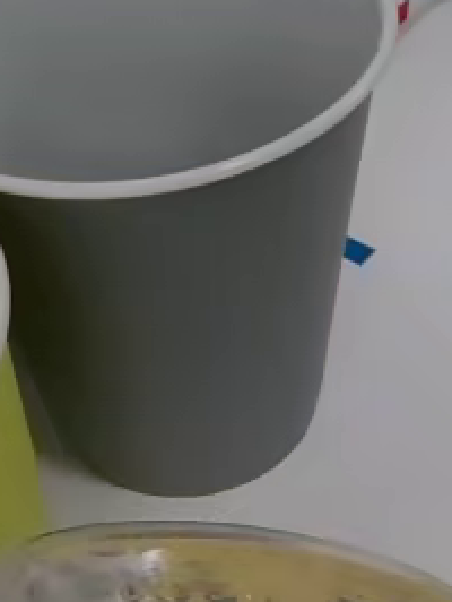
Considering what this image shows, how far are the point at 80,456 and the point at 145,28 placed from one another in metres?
0.228

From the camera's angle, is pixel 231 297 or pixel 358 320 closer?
pixel 231 297

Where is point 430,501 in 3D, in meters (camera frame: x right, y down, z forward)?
(0.112, 0.109, 0.475)

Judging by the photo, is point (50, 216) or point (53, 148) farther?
point (53, 148)

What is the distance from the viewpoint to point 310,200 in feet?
1.138

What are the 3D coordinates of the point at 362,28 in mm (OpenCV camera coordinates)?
(53, -105, 371)

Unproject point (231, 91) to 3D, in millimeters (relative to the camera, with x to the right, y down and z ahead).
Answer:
(3, -101, 463)

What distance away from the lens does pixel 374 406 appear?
0.525m

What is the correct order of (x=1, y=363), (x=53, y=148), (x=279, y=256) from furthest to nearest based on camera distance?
1. (x=53, y=148)
2. (x=279, y=256)
3. (x=1, y=363)

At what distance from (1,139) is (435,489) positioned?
0.943 feet

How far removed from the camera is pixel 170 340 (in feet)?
1.237

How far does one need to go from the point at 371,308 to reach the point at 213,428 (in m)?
0.185

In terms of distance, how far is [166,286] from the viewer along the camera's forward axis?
13.70 inches

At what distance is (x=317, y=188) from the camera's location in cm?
34.6

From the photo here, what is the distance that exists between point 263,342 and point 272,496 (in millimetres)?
123

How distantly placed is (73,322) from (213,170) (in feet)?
0.332

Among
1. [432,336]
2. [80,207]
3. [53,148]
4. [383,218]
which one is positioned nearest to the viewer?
[80,207]

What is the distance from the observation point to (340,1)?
387 millimetres

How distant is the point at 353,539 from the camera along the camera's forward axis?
1.509 feet

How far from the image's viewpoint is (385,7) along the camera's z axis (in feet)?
1.153

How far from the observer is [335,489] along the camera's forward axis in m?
0.484

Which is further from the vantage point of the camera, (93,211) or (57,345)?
(57,345)

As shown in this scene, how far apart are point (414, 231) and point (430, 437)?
0.591ft
